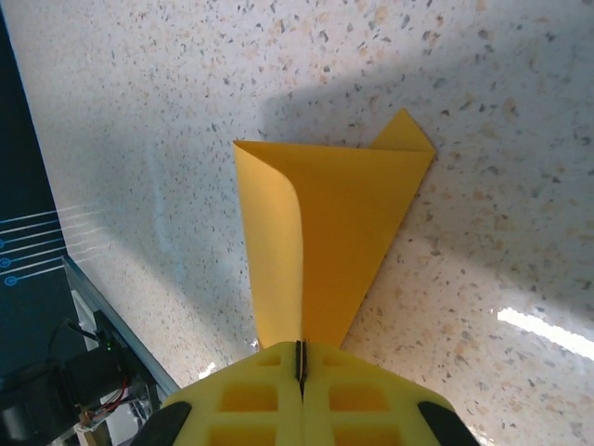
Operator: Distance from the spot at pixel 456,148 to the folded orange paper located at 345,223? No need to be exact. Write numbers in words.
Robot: Four centimetres
